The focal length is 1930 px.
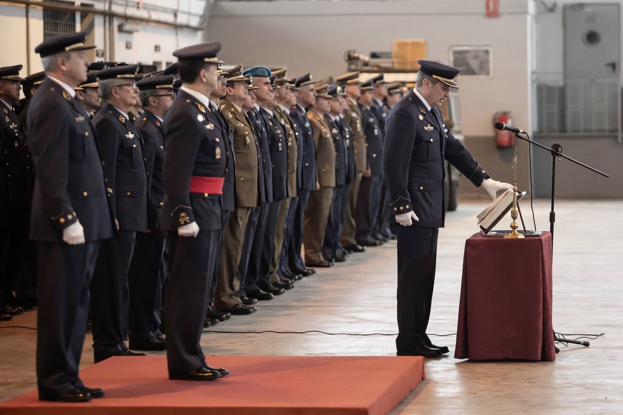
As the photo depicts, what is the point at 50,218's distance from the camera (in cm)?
788

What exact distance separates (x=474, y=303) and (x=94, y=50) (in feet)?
43.6

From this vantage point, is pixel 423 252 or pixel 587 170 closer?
pixel 423 252

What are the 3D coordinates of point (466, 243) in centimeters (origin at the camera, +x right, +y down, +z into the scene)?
(82, 19, 1018)

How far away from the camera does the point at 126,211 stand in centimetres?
1059

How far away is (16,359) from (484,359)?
2652 millimetres

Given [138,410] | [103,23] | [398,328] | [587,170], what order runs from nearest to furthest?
[138,410] → [398,328] → [103,23] → [587,170]

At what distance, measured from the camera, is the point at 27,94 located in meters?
14.4

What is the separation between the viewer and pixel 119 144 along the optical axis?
415 inches

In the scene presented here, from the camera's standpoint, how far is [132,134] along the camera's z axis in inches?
419

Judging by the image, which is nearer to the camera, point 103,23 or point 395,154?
point 395,154

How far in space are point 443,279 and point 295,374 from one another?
25.4 feet

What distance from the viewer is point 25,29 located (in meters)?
19.5

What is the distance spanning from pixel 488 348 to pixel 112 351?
2.03 meters

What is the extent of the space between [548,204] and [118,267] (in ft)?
72.5

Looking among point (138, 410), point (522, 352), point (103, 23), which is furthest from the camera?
point (103, 23)

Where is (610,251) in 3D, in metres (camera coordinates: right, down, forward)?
(3.11, 0.46, 20.08)

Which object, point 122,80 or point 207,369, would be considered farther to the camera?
point 122,80

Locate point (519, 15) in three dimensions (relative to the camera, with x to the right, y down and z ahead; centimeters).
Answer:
(359, -330, 3322)

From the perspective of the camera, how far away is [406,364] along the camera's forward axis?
30.7 ft

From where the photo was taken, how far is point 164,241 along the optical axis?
11693mm

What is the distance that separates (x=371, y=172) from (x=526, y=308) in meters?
10.8

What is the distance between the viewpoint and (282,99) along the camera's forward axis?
16.1m
